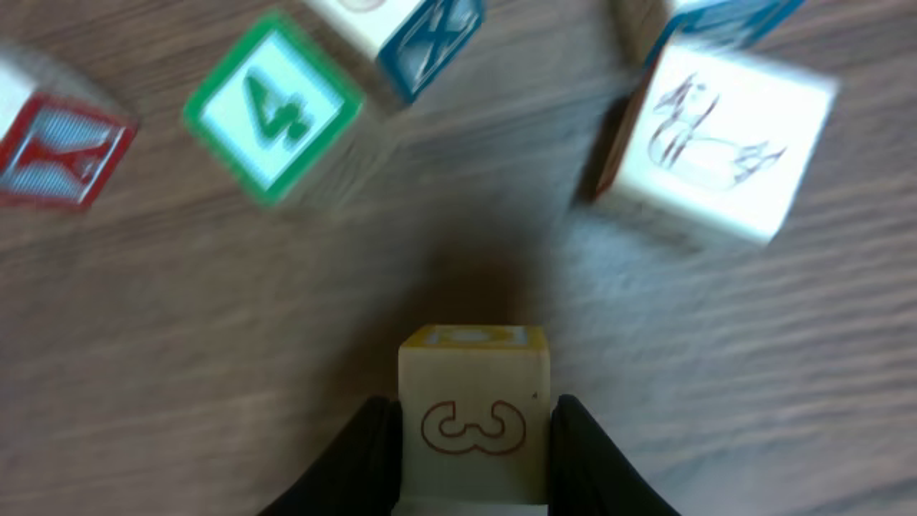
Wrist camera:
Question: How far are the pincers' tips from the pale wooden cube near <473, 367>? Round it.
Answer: 0.02 metres away.

